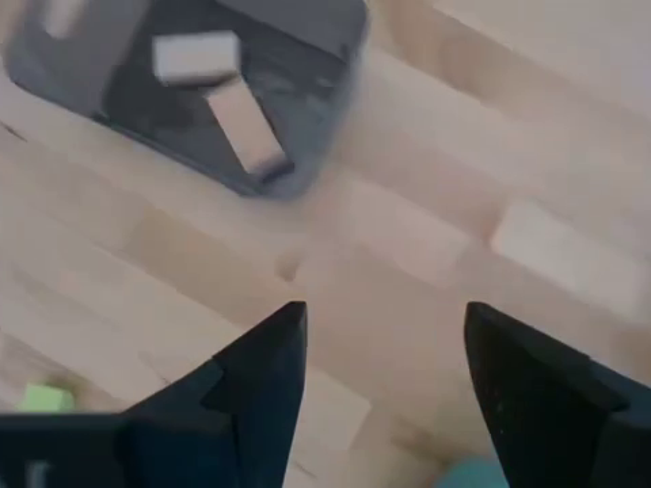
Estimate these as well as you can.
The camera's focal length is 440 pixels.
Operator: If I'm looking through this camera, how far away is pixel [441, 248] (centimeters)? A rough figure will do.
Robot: approximately 32 centimeters
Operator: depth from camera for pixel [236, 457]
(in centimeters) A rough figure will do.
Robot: approximately 6 centimeters
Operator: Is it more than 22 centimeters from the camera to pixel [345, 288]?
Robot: yes
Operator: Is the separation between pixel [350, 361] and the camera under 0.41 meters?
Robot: yes
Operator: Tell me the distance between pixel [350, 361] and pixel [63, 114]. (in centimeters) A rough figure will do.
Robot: approximately 30 centimeters
